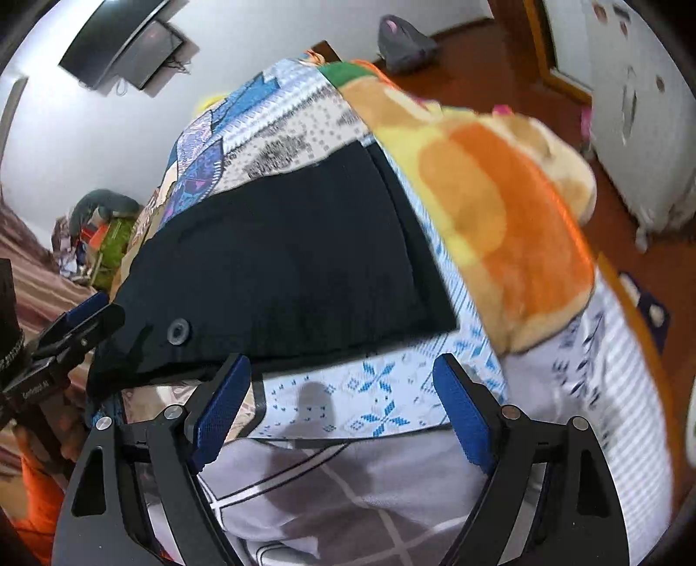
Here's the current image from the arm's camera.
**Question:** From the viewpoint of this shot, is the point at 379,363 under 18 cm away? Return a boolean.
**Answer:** true

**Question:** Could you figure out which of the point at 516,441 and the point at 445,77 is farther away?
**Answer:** point at 445,77

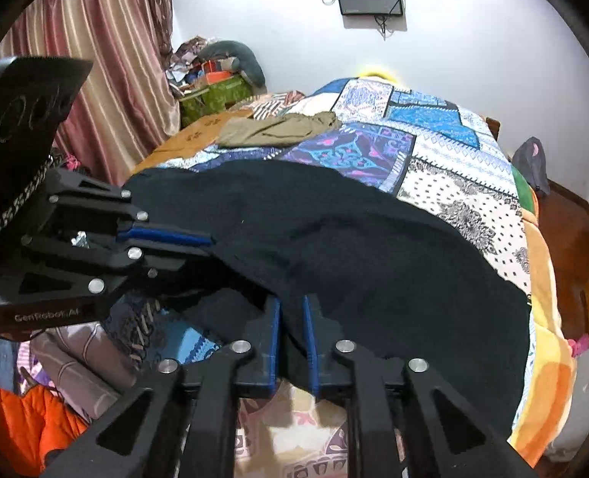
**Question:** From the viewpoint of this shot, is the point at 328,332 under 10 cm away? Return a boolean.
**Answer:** true

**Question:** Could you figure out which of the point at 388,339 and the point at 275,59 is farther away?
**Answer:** point at 275,59

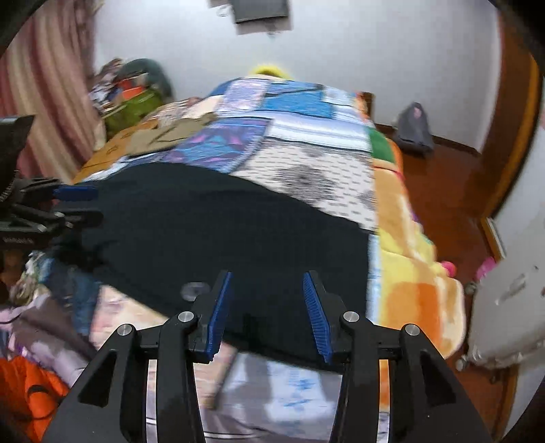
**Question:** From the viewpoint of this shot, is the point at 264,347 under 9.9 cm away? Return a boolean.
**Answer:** false

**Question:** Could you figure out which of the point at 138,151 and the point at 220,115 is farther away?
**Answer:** point at 220,115

